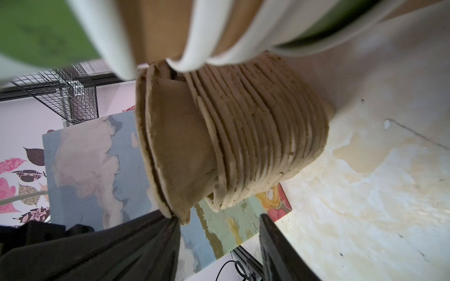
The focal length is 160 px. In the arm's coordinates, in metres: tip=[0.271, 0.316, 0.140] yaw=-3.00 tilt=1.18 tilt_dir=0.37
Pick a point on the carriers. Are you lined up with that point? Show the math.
Carriers: pixel (255, 146)
Spot straight below the gripper: (359, 160)
Offset right in the image ~ -0.015 m
Offset up in the image ~ 0.037 m
Image right, in the arm's axes = (cos(yaw), sin(yaw)) = (cos(-3.00), sin(-3.00)) = (-0.990, -0.141)
Image up, in the arm's axes = (-sin(yaw), cos(yaw)) = (0.141, -0.990)
Move = offset right * image right + offset up * image up = -0.015 * (-0.990, -0.141) + 0.037 * (0.141, -0.990) = (0.020, -0.035) m
Goal = tip + move = (0.271, 0.316) + (0.020, -0.035) = (0.291, 0.281) m
Distance to move = sqrt(0.020**2 + (-0.035)**2) = 0.040 m
Lined up (within 0.02 m)? 0.040 >= 0.02, so no
